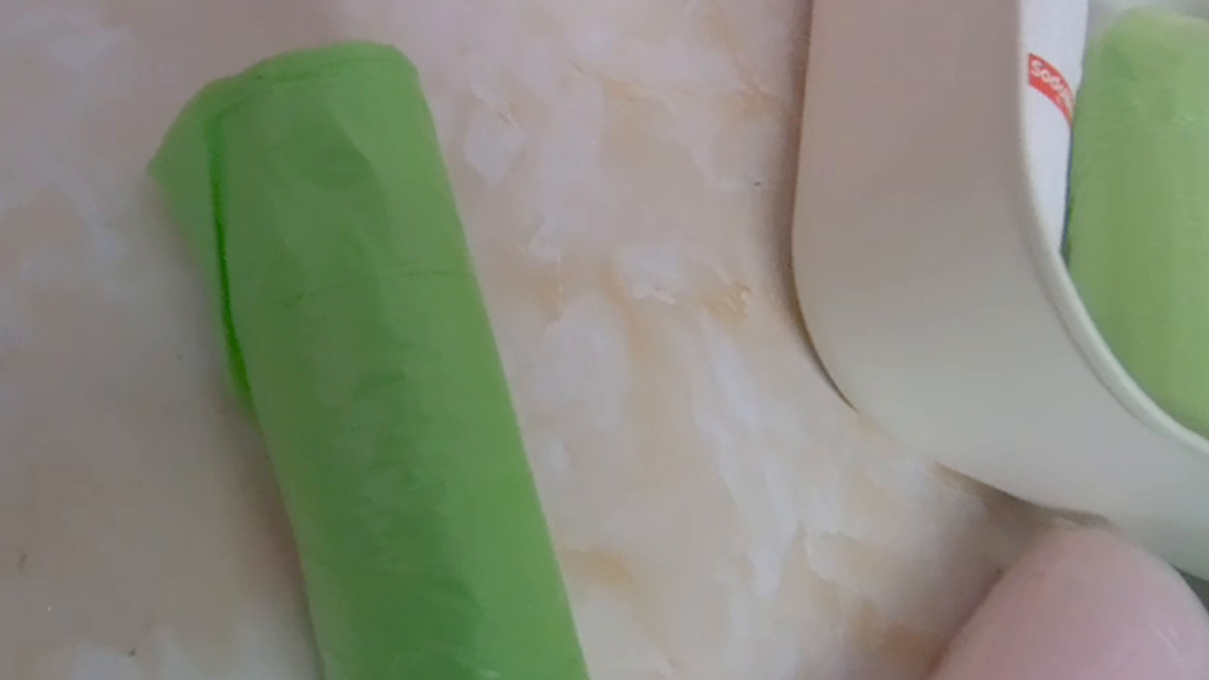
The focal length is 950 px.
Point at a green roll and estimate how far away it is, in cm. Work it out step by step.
Position in the image: (300, 168)
Edges: (303, 573), (540, 506)
Apparent span = √((540 - 303)² + (573 - 506)²) = 246 px
Physical span ≈ 4.0 cm
Distance = focal length · physical span / apparent span = 950 · 4.0 / 246 = 15.4 cm
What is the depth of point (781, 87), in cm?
27.0
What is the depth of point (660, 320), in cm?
23.0
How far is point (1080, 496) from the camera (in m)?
0.237
